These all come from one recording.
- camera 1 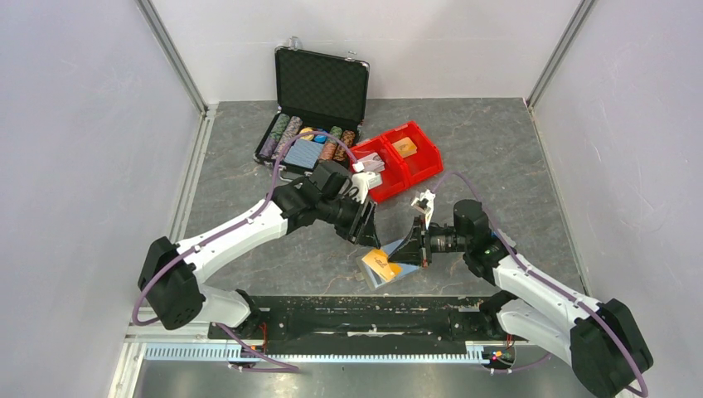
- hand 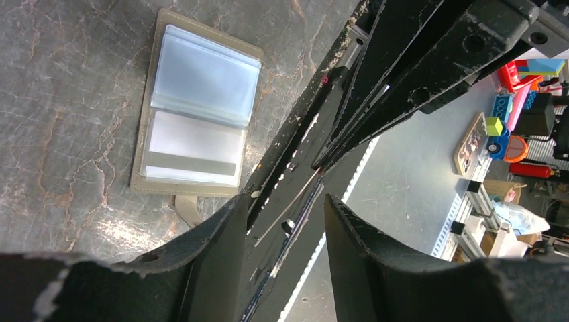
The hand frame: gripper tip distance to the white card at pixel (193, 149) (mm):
154
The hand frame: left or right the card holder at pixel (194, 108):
left
